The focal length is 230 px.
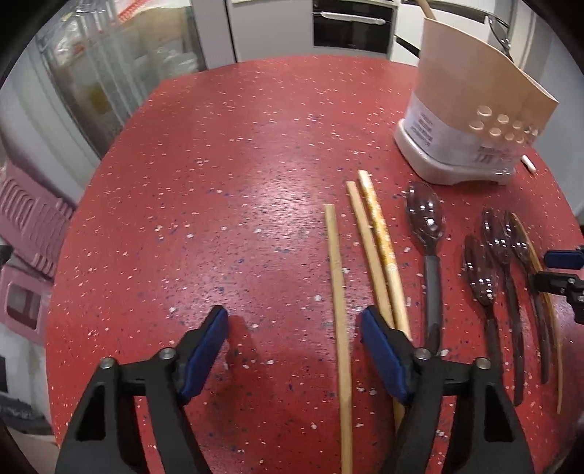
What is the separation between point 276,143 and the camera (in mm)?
184

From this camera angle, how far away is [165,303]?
0.423 feet

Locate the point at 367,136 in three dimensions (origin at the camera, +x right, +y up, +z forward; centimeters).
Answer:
(7.2, 10.9, 19.1)

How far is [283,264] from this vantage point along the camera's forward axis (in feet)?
0.46

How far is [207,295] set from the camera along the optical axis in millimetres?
133

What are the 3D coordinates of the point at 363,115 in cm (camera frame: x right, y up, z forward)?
(7.7, 14.7, 20.8)

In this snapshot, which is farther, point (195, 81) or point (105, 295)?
point (195, 81)

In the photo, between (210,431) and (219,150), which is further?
(219,150)

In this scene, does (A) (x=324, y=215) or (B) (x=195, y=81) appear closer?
(A) (x=324, y=215)

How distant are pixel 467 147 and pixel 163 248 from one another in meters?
0.25

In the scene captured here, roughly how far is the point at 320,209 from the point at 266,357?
0.343 feet

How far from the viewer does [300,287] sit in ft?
0.44

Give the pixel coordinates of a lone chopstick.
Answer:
(338,292)

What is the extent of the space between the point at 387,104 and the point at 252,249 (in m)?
0.25

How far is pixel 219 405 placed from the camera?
104mm

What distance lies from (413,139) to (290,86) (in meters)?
0.18

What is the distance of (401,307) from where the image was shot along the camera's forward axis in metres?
0.12

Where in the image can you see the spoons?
[427, 226]

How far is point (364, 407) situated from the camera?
0.327 ft
